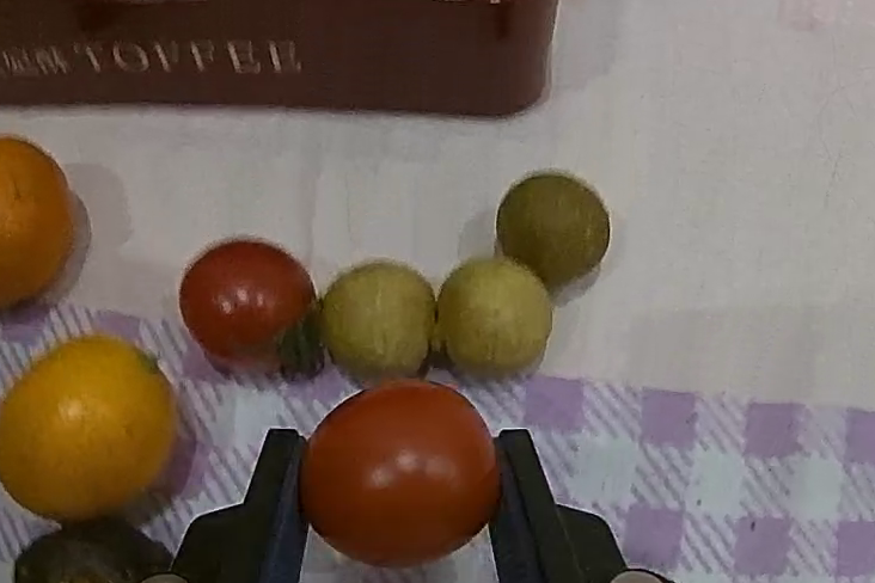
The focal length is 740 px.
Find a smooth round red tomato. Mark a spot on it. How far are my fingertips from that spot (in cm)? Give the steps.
Where the fingertips would meet: at (400, 465), depth ≈ 12.9 cm
Smooth round red tomato: at (397, 468), depth ≈ 10.0 cm
Ahead = object depth - fingertip depth = 10.0 - 12.9 = -2.9 cm
Right of the fingertips ≈ -0.1 cm
Down from the fingertips ≈ -0.8 cm
Straight-line distance = √(ahead² + right² + down²) = √((-2.9)² + (-0.1)² + (-0.8)²) = 3.0 cm
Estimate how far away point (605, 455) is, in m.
0.15
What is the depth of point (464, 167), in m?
0.18
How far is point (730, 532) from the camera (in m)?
0.14
